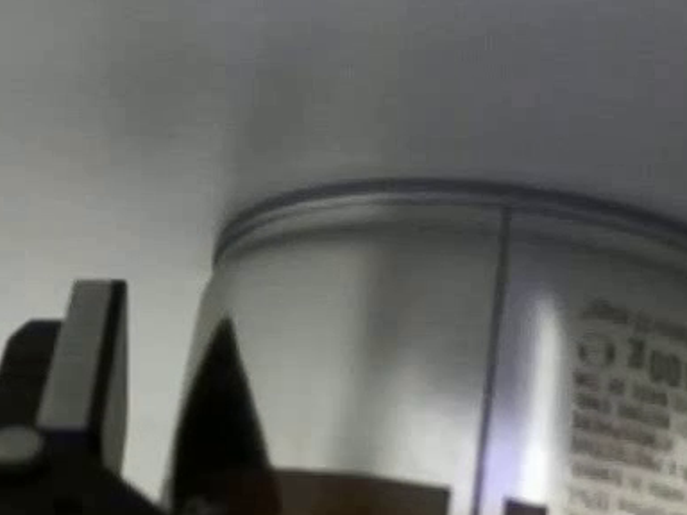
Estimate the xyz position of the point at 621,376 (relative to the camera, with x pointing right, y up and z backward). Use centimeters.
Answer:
(2.9, -1.3, -13.6)

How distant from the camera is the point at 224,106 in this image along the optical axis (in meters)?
0.12

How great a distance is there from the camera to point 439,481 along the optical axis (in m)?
0.13

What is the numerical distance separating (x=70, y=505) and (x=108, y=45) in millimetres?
43

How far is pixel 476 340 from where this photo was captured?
135 millimetres

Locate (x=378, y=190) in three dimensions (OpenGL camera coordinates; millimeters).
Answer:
(4, 8, -141)

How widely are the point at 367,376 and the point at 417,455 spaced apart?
0.034ft

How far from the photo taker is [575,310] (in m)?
0.14

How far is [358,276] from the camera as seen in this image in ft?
0.46

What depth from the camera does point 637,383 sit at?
137 millimetres

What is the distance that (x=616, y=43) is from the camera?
103 millimetres

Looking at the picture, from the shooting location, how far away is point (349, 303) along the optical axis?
0.14 m

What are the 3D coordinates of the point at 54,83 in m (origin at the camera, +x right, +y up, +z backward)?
(-0.030, 0.018, -0.123)

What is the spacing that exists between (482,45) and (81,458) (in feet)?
0.17

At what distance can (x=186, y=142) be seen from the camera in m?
0.13

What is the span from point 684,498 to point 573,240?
1.15 inches
